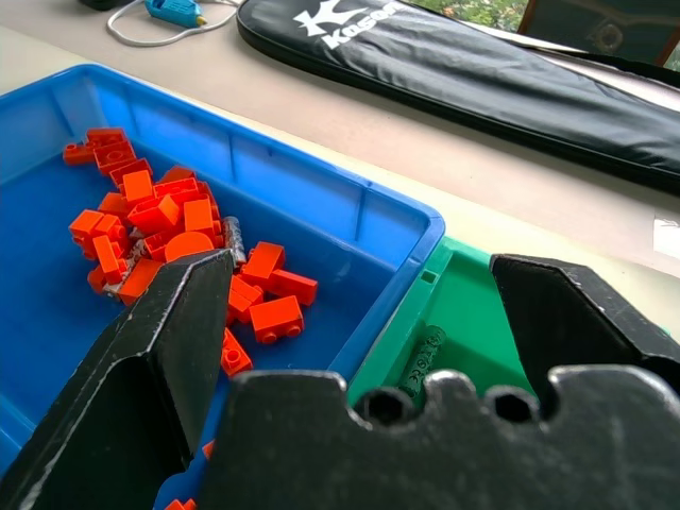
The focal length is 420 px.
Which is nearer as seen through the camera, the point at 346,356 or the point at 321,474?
the point at 321,474

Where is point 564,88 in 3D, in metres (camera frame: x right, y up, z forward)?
(0.235, 0.169, 0.424)

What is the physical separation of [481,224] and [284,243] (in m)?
0.149

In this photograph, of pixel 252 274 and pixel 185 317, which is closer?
pixel 185 317

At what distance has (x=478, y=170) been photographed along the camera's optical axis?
36.7 centimetres

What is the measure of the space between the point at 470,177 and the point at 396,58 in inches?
6.92

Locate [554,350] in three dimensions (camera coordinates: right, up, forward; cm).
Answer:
(4.0, -1.8, 7.6)

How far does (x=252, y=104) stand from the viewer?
0.405m

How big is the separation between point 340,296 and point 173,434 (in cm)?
20.3

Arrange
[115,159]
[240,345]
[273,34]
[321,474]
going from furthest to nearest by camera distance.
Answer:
[273,34] → [115,159] → [240,345] → [321,474]

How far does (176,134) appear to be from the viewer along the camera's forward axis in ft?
1.047

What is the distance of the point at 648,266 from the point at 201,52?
1.591 ft

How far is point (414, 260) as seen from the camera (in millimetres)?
218

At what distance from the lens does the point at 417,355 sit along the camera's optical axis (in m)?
0.229

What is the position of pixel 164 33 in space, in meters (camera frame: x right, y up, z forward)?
(-0.210, 0.270, 0.508)

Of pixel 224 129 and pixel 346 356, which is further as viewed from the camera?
pixel 224 129

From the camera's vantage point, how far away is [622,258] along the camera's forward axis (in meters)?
0.307

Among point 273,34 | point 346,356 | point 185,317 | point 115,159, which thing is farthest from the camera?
point 273,34

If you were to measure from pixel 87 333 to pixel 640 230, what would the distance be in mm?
400

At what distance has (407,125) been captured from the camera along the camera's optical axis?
0.407 meters

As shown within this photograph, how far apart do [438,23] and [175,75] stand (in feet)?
0.983

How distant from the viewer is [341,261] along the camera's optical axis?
0.923 feet

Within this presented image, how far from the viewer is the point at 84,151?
0.343 metres
